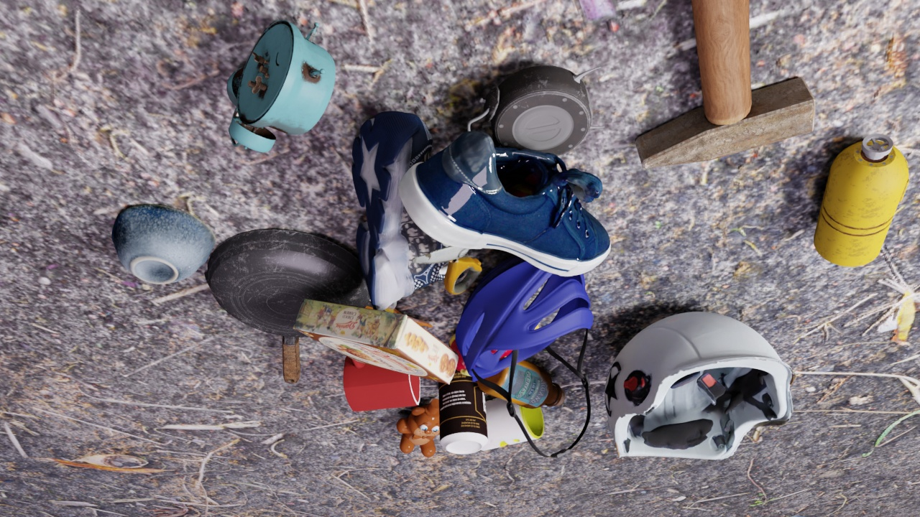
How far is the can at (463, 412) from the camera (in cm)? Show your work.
Edges: (459, 371), (464, 454)
Real span ~ 12.8 cm
Span in pixels = sqrt((464 - 459)**2 + (454 - 371)**2) = 83 px
Focal length ~ 660 px
Depth = focal length * real span / span in pixels = 660 * 12.8 / 83 = 101.8 cm
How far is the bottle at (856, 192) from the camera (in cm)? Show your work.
Edges: (882, 134), (838, 265)
Real span ~ 14.7 cm
Span in pixels = sqrt((882 - 838)**2 + (265 - 134)**2) = 138 px
Depth = focal length * real span / span in pixels = 660 * 14.7 / 138 = 70.3 cm
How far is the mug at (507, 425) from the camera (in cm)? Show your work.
Edges: (487, 424), (544, 424)
Real span ~ 9.7 cm
Span in pixels = 544 - 487 = 57 px
Depth = focal length * real span / span in pixels = 660 * 9.7 / 57 = 112.3 cm
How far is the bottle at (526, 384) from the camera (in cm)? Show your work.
Edges: (486, 378), (562, 403)
Real span ~ 12.4 cm
Span in pixels = sqrt((562 - 486)**2 + (403 - 378)**2) = 80 px
Depth = focal length * real span / span in pixels = 660 * 12.4 / 80 = 102.3 cm
